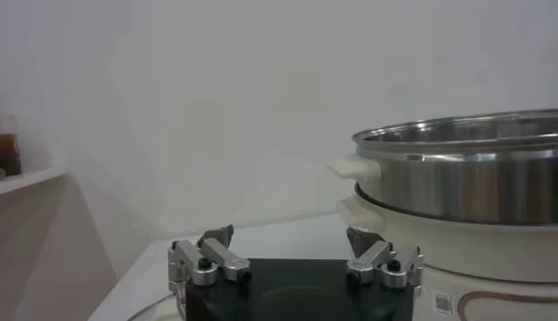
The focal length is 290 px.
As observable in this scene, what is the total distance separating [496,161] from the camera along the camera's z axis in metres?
0.245

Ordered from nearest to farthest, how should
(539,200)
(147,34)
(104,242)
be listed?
(539,200) → (147,34) → (104,242)

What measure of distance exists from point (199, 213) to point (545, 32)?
938 millimetres

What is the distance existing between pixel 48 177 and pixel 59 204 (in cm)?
9.1

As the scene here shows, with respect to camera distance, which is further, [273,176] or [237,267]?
[273,176]

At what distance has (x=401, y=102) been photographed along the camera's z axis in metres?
0.686

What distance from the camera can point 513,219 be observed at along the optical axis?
9.80 inches

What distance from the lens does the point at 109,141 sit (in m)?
0.649

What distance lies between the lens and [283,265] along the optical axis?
163mm

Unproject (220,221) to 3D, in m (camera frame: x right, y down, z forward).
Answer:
(-0.149, 0.149, 0.708)

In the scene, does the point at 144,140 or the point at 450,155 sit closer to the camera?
the point at 450,155

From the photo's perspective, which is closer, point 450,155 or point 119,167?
point 450,155

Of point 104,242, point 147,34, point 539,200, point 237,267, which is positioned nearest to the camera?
point 237,267

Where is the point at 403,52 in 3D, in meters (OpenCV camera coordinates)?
(0.287, -0.253, 0.665)

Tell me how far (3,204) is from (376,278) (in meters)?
0.860

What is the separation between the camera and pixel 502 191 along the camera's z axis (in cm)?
24.8

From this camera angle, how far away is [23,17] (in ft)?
1.926

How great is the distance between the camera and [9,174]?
1.925 ft

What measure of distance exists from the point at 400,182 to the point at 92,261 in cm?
75.6

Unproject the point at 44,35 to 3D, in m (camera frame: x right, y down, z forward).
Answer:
(-0.496, -0.265, 0.596)

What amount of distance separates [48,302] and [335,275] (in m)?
0.896

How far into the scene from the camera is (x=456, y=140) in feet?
1.511

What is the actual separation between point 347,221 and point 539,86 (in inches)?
27.52
